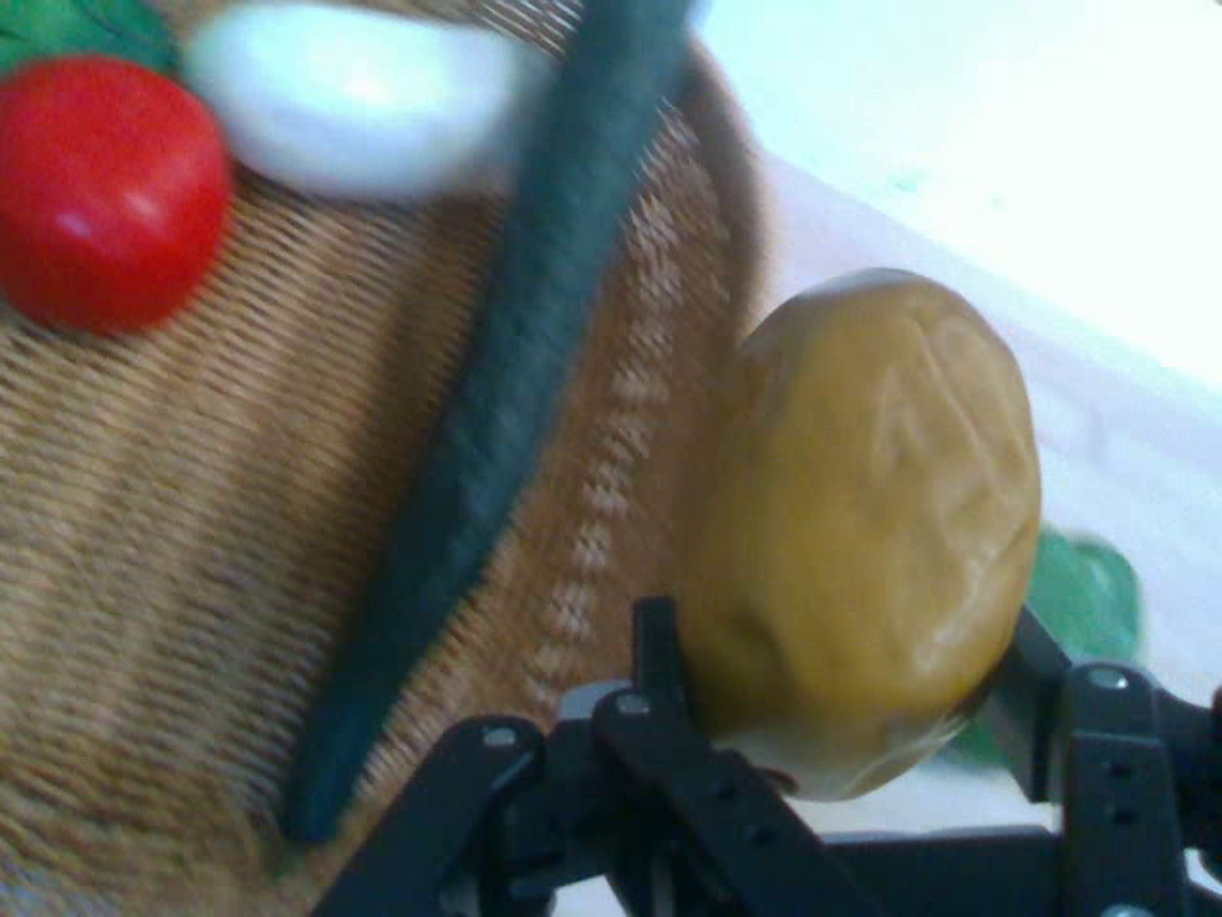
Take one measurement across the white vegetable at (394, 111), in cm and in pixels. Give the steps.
True size ≈ 9.7 cm
Edges: (186, 77), (510, 131)
Size in the image = √((510 − 186)² + (131 − 77)²) = 328 px
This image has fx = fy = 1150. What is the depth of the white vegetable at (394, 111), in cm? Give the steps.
Depth = focal length × true size / size in the image = 1150 × 9.7 / 328 = 34.0 cm
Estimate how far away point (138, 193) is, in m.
0.309
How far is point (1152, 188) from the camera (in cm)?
52.4
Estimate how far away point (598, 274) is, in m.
0.353
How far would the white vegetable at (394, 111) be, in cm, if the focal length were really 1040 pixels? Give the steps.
Depth = focal length × true size / size in the image = 1040 × 9.7 / 328 = 30.8 cm
